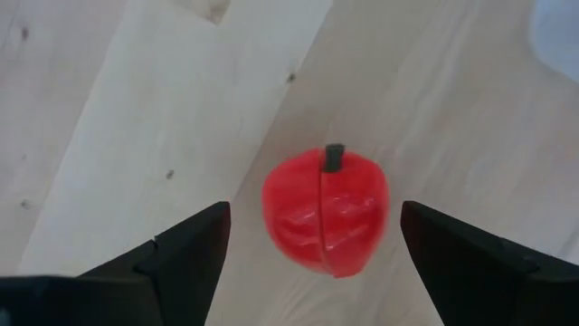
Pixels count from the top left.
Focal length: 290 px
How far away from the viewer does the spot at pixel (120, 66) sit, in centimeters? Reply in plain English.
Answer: The distance between the lens and the spot at pixel (120, 66) is 14.9 cm.
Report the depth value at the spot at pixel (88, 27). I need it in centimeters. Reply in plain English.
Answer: In this image, the depth of the spot at pixel (88, 27) is roughly 14.6 cm.
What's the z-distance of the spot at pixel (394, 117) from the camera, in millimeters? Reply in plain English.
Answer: The camera sees the spot at pixel (394, 117) at a depth of 158 mm.
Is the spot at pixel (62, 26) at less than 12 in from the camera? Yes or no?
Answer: yes
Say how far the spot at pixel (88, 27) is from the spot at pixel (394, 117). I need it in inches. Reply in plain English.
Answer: The distance separating the spot at pixel (88, 27) and the spot at pixel (394, 117) is roughly 6.5 in.
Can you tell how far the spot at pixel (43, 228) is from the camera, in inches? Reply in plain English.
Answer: Measured from the camera, the spot at pixel (43, 228) is 6.3 in away.
